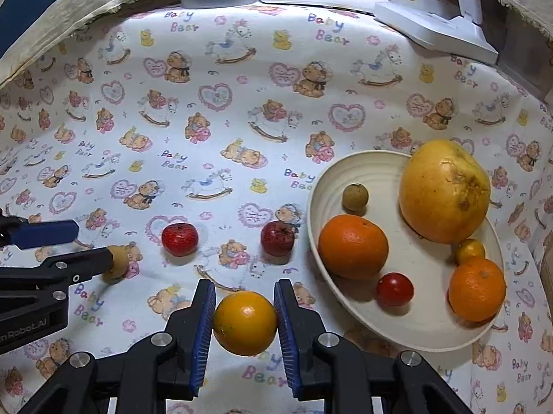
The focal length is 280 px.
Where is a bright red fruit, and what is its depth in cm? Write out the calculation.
Location: (180, 238)
Endpoints: (161, 239), (198, 239)
Size in the image = 198 − 161 = 37 px
Actual size ≈ 2.7 cm
Depth = focal length × actual size ÷ size in the image = 280 × 2.7 ÷ 37 = 20.4 cm
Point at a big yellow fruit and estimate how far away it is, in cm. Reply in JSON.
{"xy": [445, 190], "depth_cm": 16.1}
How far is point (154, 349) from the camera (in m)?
0.072
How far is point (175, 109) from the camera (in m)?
0.280
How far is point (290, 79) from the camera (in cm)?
22.7
